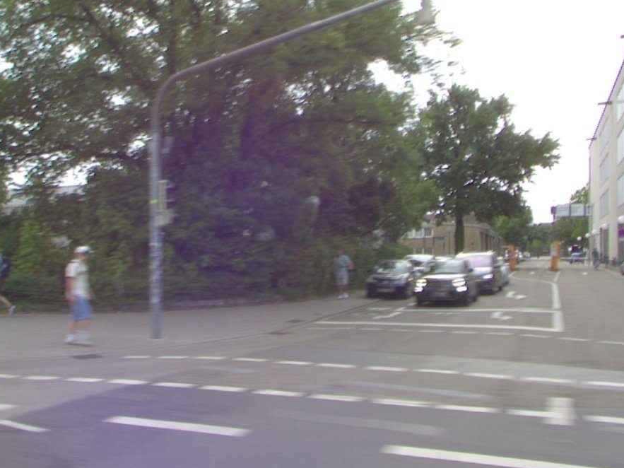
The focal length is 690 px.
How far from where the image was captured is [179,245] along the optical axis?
2143cm

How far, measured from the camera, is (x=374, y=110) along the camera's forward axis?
83.6 ft

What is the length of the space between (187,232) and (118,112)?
424 cm

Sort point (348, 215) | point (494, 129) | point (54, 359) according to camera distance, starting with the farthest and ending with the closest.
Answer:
point (494, 129)
point (348, 215)
point (54, 359)

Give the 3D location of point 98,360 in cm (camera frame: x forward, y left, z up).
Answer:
(1126, 359, -204)

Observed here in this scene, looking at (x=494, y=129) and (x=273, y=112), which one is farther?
(x=494, y=129)

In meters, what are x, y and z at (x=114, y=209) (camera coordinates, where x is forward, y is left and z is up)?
(21.14, 6.19, 0.74)

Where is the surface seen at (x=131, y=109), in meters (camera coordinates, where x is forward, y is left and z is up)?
(19.05, 5.07, 3.38)

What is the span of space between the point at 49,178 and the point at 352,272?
1169 cm

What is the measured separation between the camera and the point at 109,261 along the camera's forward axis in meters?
21.4

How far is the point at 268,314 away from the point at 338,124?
9842mm

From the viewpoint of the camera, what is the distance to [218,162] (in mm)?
23291

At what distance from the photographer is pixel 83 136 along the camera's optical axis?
22.8m

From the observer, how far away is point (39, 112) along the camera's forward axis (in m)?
22.9

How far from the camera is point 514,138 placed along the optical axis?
6886 centimetres

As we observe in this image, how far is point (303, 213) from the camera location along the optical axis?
2354 centimetres

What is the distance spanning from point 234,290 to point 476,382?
1357 cm

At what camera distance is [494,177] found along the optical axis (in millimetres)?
68408

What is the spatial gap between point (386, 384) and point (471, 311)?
519 inches

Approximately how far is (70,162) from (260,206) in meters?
6.47

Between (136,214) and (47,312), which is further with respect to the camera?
(136,214)

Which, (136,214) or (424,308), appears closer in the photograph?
(136,214)

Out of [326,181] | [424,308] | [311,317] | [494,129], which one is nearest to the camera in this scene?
[311,317]
